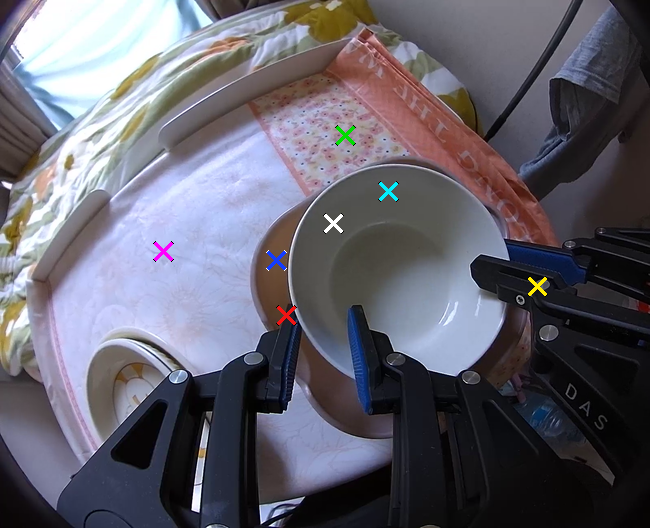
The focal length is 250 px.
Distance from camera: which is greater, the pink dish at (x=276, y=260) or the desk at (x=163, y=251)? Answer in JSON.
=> {"result": "desk"}
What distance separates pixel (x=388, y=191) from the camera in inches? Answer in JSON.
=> {"result_in": 4.9}
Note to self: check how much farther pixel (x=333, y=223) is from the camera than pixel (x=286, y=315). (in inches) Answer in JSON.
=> {"result_in": 0.9}
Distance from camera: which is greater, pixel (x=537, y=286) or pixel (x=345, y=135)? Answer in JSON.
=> {"result": "pixel (x=345, y=135)"}
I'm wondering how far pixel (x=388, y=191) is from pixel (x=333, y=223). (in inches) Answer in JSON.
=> {"result_in": 1.3}
